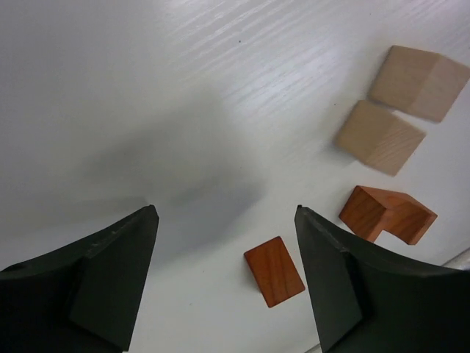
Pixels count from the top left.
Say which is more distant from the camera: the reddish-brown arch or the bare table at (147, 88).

The reddish-brown arch.

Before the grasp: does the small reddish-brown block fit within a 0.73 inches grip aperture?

No.

